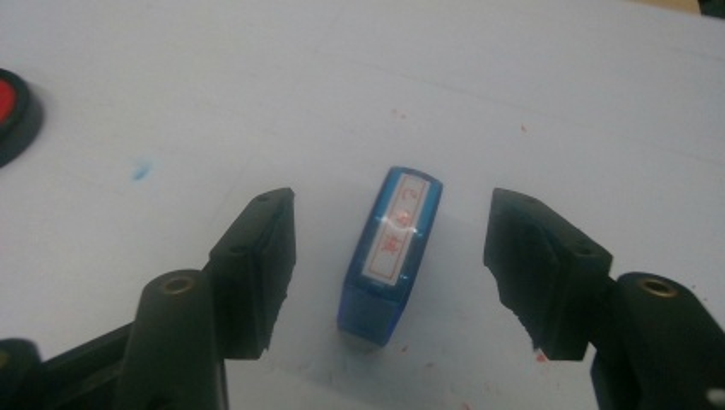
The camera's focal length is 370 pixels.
Tell me the distance from the viewpoint to pixel (x=272, y=359). Round it.
Approximately 6 in
Distance from pixel (x=257, y=151) to pixel (x=72, y=89)? Round it.
Approximately 4 in
Who is nearer to the camera, pixel (x=534, y=41) or pixel (x=72, y=89)?
Pixel (x=72, y=89)
Which of pixel (x=394, y=335) and pixel (x=375, y=123) is at the greater distance from the camera?
Pixel (x=375, y=123)
